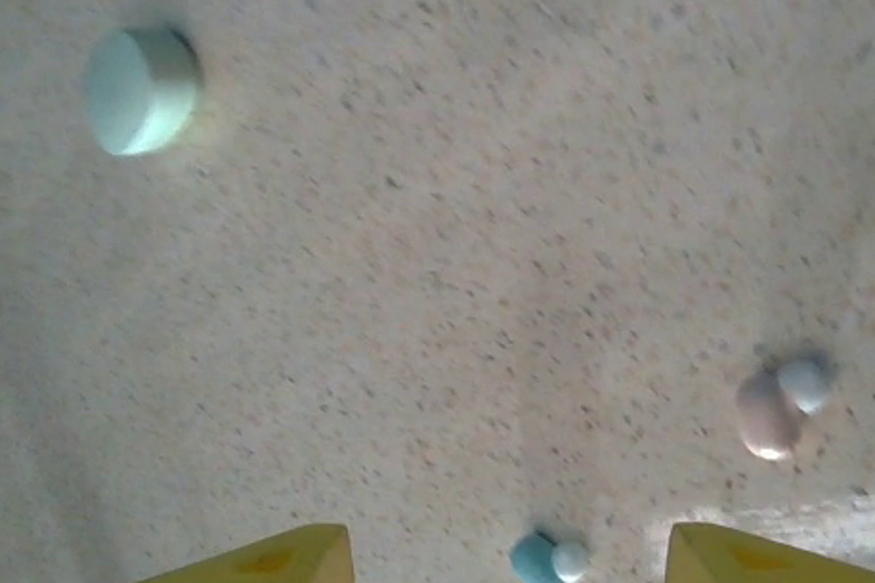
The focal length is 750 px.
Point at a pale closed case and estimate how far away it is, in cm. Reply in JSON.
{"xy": [140, 90], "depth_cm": 28.6}
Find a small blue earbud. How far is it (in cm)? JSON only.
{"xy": [543, 562], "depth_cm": 24.9}
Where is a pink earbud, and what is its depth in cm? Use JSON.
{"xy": [768, 413], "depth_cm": 18.7}
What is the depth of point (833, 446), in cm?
19.1
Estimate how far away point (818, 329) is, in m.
0.18
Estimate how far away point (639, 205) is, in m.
0.20
